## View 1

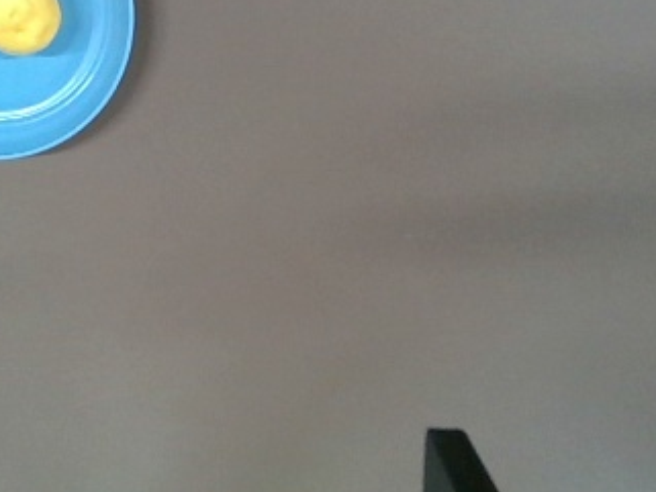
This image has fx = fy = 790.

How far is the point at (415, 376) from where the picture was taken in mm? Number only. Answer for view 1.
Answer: 645
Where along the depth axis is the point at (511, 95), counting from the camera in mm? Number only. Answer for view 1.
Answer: 562
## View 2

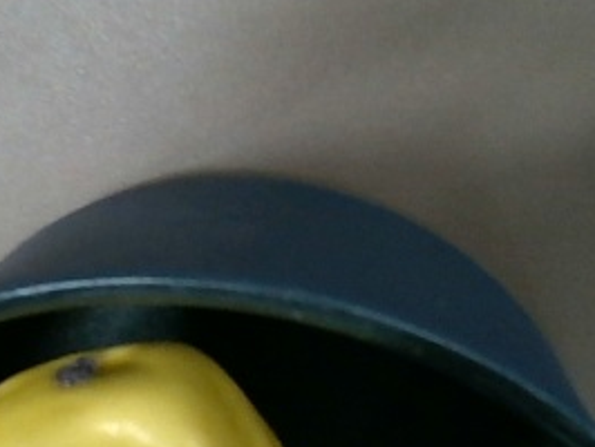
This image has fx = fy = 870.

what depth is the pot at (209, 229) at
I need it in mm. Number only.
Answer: 132
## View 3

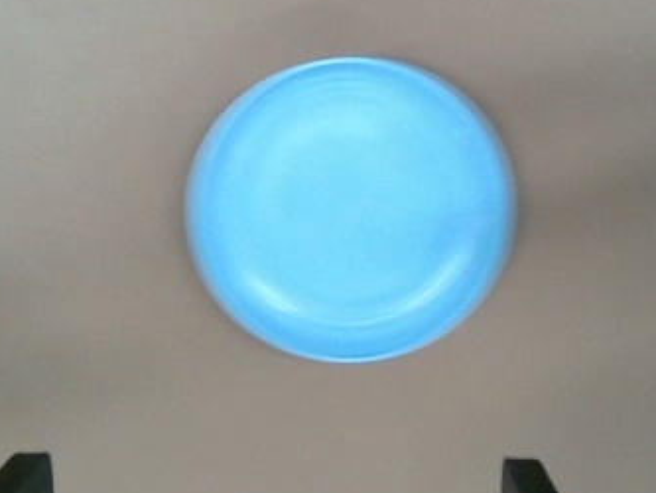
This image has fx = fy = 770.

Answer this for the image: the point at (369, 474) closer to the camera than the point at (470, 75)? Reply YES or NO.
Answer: NO
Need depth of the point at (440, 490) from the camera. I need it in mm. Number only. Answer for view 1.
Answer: 142
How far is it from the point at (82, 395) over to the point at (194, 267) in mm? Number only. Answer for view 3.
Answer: 130
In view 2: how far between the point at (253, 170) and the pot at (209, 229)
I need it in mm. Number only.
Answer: 61
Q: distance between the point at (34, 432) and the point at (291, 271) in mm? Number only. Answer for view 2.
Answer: 42
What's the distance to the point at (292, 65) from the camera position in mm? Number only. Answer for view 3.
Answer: 477
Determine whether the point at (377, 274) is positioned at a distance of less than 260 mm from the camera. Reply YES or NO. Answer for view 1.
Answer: NO
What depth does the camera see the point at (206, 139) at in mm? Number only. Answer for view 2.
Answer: 190
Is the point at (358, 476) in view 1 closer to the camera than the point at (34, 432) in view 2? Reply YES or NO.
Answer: NO
